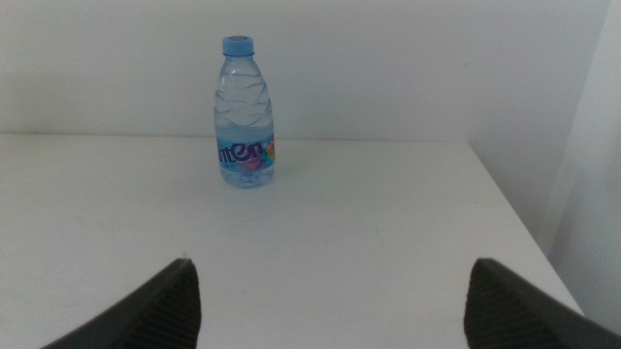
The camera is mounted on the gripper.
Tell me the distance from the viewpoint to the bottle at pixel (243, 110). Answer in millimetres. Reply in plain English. The bottle at pixel (243, 110) lies at roughly 477 millimetres from the camera.
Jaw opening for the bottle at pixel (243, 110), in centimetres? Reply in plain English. The breadth of the bottle at pixel (243, 110) is about 6.4 centimetres.
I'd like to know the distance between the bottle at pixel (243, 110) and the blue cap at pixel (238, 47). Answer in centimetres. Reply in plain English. Taking depth into account, the bottle at pixel (243, 110) and the blue cap at pixel (238, 47) are 6.6 centimetres apart.
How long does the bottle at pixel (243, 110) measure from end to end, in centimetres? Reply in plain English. Tip to tip, the bottle at pixel (243, 110) measures about 16.9 centimetres.
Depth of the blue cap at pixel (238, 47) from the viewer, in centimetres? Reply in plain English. The blue cap at pixel (238, 47) appears at a camera distance of 46.0 centimetres.
